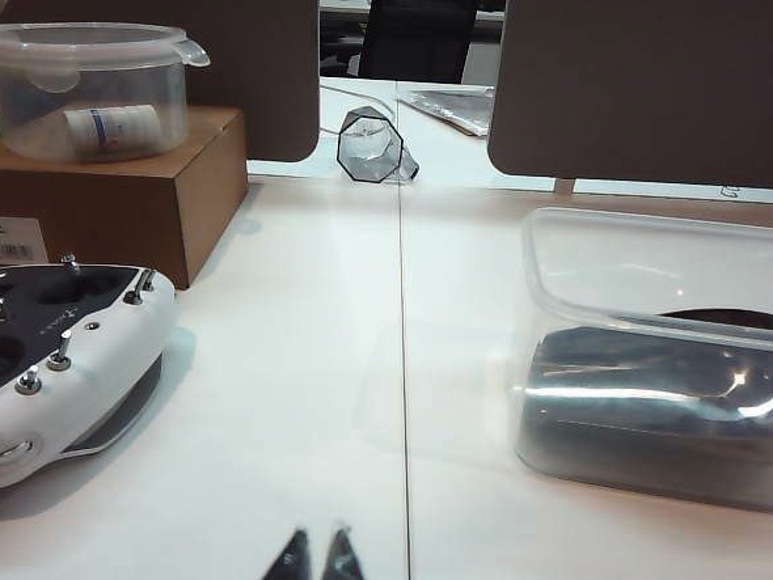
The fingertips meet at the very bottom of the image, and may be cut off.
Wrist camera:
Find the depth of the small lidded tub @ (77, 85). A rough figure will do. The camera is 40 cm from the small lidded tub @ (77, 85).
In the wrist camera's image, what's the vertical gap between the small lidded tub @ (77, 85) and the gripper's pointing direction? A rough figure will do. Just 2 cm up.
For alignment with the small lidded tub @ (77, 85), is a left correction of the hand required? (yes/no) Yes
